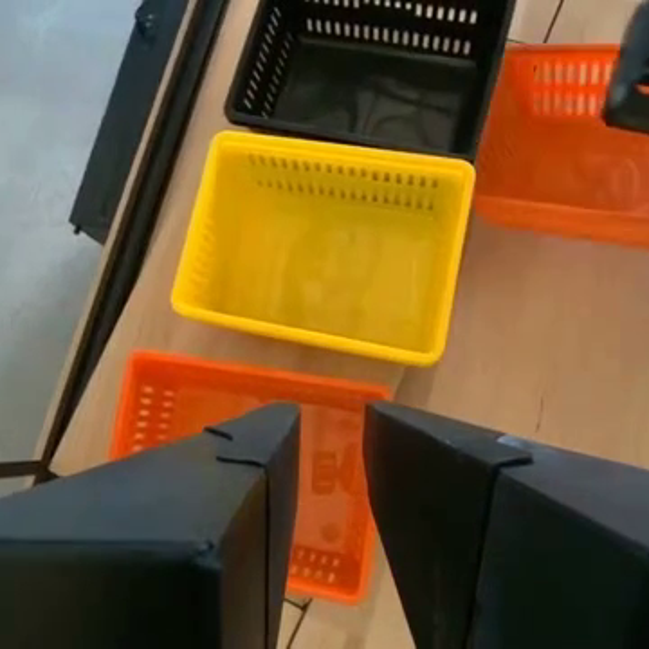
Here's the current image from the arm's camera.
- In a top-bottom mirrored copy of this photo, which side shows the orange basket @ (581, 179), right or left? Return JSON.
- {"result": "right"}
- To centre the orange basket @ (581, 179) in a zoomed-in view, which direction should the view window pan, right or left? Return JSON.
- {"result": "right"}
